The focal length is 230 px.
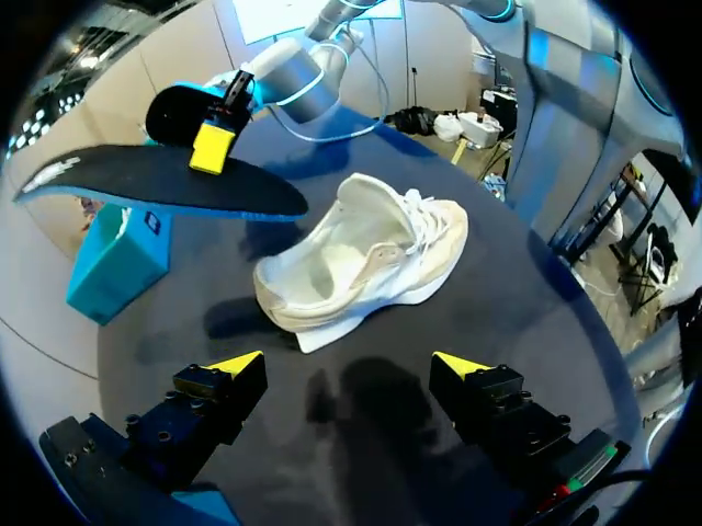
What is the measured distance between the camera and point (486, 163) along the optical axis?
163.5 cm

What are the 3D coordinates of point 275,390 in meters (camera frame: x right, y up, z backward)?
(-0.089, -0.149, -0.243)

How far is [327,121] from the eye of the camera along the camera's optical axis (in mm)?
631

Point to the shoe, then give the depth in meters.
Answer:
[369,258], 0.199 meters

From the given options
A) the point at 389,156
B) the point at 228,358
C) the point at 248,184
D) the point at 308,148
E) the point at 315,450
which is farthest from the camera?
the point at 308,148

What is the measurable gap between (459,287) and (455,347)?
84 mm

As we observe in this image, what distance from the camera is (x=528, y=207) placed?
0.545m

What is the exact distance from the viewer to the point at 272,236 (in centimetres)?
37.9

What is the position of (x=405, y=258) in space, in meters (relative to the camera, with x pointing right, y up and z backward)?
(0.055, 0.010, -0.222)

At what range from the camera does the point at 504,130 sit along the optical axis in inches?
63.60

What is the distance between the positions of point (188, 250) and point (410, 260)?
427mm

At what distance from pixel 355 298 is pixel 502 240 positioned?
0.909ft

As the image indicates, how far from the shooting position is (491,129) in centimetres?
159.0

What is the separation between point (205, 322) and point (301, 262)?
20.7 cm

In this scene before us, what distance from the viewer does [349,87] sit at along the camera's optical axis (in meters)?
1.629

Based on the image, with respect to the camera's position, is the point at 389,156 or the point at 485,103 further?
the point at 485,103

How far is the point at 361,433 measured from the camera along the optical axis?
0.208 metres

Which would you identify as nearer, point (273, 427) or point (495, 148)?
point (273, 427)
